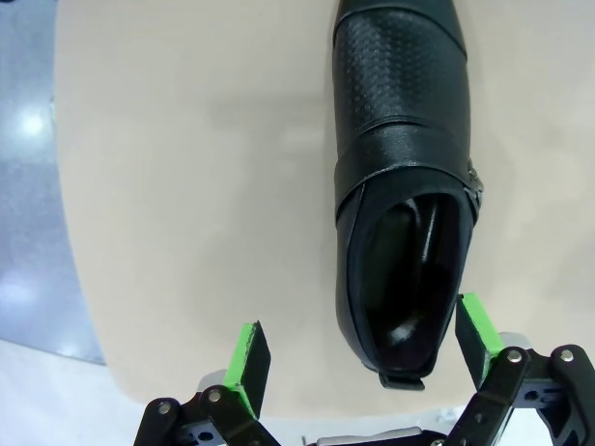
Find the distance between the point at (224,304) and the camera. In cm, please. 27.2 cm
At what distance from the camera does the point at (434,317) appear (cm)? 18.3 cm
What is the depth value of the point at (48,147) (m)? 1.112 m
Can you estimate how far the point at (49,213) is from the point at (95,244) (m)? 1.282 m
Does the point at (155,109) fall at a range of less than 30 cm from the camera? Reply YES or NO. YES
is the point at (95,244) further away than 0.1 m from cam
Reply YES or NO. YES
